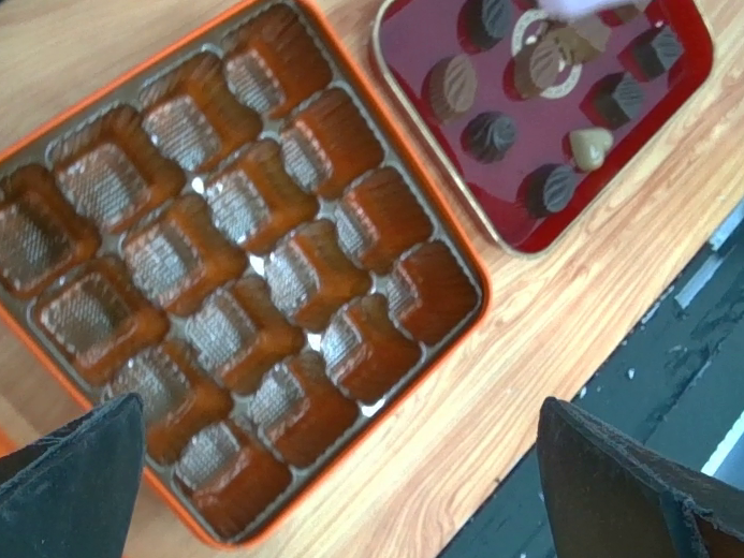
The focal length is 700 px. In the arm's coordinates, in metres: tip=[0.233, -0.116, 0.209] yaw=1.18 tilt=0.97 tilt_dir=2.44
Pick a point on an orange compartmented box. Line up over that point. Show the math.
Orange compartmented box: pixel (207, 240)
Spot straight below the gripper: (176, 377)
Offset right in the image ≈ 0.013 m
Offset up in the image ≈ 0.063 m
Image right, in the arm's axes = (cos(yaw), sin(yaw)) = (cos(1.18), sin(1.18)) = (0.381, 0.925)
Image up, in the arm's axes = (-sin(yaw), cos(yaw)) = (-0.925, 0.381)
Move = offset right · image right + offset up · image up = 0.013 · (0.381, 0.925) + 0.063 · (-0.925, 0.381) = (-0.053, 0.036) m
Target = tip + move = (0.233, -0.116) + (-0.053, 0.036) = (0.180, -0.080) m
Length of the move = √((-0.053)² + 0.036²) = 0.064 m
Lined up before the move (within 0.02 m)? 0.064 ≥ 0.02, so no
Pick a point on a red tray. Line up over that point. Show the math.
Red tray: pixel (417, 33)
Spot straight below the gripper: (176, 377)
Offset right in the image ≈ 0.134 m
Offset up in the image ≈ 0.192 m
Image right, in the arm's axes = (cos(yaw), sin(yaw)) = (cos(1.18), sin(1.18)) = (0.381, 0.925)
Image up, in the arm's axes = (-sin(yaw), cos(yaw)) = (-0.925, 0.381)
Move = offset right · image right + offset up · image up = 0.134 · (0.381, 0.925) + 0.192 · (-0.925, 0.381) = (-0.127, 0.197) m
Target = tip + move = (0.233, -0.116) + (-0.127, 0.197) = (0.106, 0.081) m
Length of the move = √((-0.127)² + 0.197²) = 0.234 m
Lined up before the move (within 0.02 m)? 0.234 ≥ 0.02, so no
